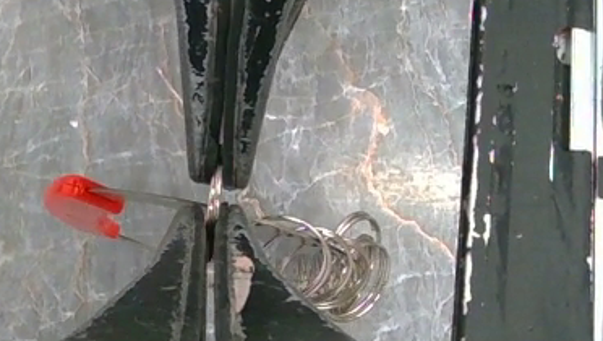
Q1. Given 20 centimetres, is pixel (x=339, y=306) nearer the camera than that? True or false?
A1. false

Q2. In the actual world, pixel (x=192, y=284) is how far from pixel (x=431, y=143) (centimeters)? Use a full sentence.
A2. In the real scene, pixel (x=192, y=284) and pixel (x=431, y=143) are separated by 29.3 centimetres, point to point.

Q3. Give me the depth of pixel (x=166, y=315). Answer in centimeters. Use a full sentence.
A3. Pixel (x=166, y=315) is at a depth of 8.9 centimetres.

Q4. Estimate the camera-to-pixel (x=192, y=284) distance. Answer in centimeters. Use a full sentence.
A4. The distance between the lens and pixel (x=192, y=284) is 10.1 centimetres.

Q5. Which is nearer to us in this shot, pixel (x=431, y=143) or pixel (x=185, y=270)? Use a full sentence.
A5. In the depth comparison of pixel (x=431, y=143) and pixel (x=185, y=270), the closer one is pixel (x=185, y=270).

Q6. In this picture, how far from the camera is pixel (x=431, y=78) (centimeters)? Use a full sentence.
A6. From the lens, pixel (x=431, y=78) is about 38.9 centimetres away.

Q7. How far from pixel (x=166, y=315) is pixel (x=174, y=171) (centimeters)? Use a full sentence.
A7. Pixel (x=166, y=315) lies at a distance from pixel (x=174, y=171) of about 29.1 centimetres.

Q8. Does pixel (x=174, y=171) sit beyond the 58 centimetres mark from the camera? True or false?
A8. false

